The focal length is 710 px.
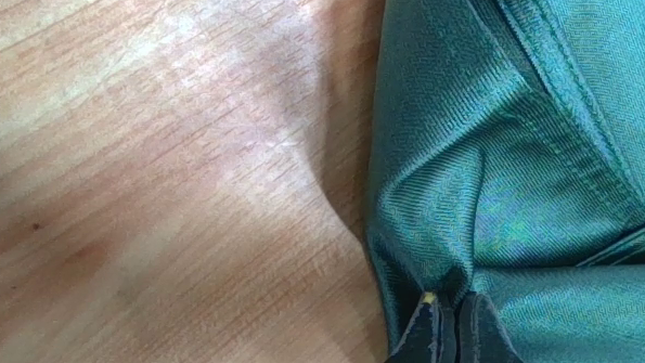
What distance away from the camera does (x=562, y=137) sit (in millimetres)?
156

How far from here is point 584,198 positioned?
0.166 m

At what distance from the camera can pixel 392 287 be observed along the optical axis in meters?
0.146

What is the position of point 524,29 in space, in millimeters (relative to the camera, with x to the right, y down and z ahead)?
(42, -32, 145)

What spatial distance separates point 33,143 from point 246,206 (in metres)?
0.035

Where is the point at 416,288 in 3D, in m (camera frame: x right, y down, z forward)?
(0.020, 0.023, 0.148)

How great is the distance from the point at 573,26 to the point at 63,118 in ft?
0.342

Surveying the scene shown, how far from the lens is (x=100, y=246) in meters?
0.123

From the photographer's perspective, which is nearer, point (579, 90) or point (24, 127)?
point (24, 127)

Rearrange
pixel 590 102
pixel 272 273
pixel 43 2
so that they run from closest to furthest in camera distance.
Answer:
pixel 43 2
pixel 272 273
pixel 590 102

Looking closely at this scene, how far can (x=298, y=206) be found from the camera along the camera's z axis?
136mm

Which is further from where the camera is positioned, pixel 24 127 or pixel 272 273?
pixel 272 273

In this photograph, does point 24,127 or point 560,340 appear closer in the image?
point 24,127

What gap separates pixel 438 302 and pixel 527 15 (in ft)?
0.206

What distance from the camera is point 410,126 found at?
0.442ft

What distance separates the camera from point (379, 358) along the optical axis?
0.505ft

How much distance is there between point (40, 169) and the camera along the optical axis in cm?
11.7

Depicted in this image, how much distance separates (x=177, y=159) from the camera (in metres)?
0.125

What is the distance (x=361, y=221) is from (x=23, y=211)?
59mm

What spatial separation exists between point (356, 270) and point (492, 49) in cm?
5.2

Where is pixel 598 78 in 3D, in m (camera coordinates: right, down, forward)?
(0.065, -0.025, 0.160)

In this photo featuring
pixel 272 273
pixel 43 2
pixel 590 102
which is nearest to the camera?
pixel 43 2

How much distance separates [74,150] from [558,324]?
0.374ft
